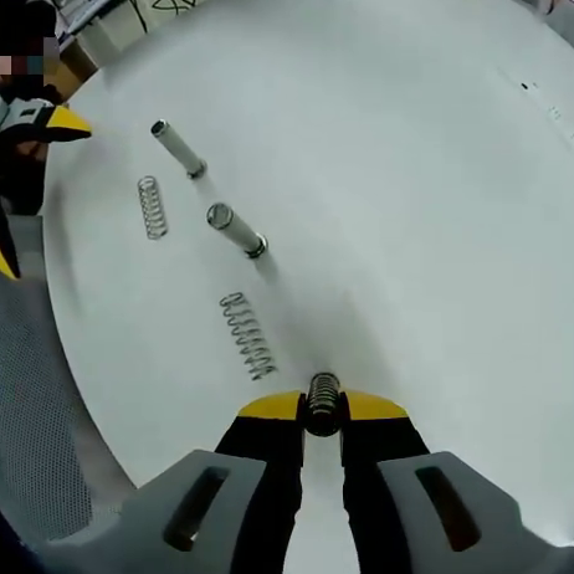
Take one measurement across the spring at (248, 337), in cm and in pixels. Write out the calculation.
Real size: about 5.4 cm
Opposite edges: (229, 294), (266, 375)
Apparent size = sqrt((266 - 229)^2 + (375 - 294)^2) = 89 px
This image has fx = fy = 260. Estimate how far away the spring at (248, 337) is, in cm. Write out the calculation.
Distance = focal length * real size / apparent size = 260 * 5.4 / 89 = 15.8 cm
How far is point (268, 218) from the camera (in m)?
0.16
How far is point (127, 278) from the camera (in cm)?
16.3
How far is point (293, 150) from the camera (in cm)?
16.9
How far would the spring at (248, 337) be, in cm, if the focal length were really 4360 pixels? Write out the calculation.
Distance = focal length * real size / apparent size = 4360 * 5.4 / 89 = 264.5 cm
